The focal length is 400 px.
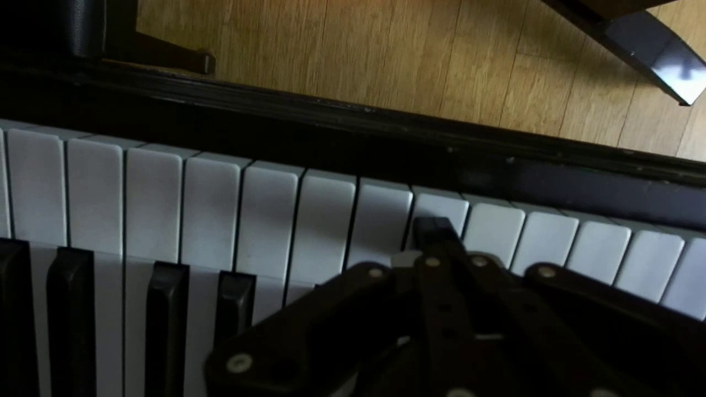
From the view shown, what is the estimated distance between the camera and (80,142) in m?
0.160

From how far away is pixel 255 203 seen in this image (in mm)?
166

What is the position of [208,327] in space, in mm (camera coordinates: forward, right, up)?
(182, -66, -58)

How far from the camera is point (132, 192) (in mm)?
165

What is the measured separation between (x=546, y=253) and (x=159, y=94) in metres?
0.180

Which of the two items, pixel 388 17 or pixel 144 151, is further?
pixel 388 17

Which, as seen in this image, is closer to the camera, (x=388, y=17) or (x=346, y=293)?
(x=346, y=293)

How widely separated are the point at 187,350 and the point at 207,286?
0.035 m

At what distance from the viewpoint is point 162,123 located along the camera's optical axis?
0.176m

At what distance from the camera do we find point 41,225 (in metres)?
0.170

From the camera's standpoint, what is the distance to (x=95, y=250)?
0.172 m

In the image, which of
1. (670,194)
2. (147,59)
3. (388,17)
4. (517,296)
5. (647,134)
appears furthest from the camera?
(647,134)

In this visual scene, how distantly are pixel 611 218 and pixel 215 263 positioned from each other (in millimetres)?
177

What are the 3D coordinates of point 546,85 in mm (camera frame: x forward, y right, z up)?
(865, 406, 246)

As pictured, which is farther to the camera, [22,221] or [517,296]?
[22,221]

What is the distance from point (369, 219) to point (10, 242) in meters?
0.153

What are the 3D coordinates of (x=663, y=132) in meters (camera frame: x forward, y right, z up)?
(0.890, 0.675, 0.149)

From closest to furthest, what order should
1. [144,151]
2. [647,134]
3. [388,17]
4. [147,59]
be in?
[144,151] → [147,59] → [388,17] → [647,134]

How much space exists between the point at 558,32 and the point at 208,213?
0.895 metres

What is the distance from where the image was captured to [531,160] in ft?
0.594

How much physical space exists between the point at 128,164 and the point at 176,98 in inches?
1.40

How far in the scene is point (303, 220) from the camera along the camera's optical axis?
0.168 metres

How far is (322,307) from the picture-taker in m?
0.103
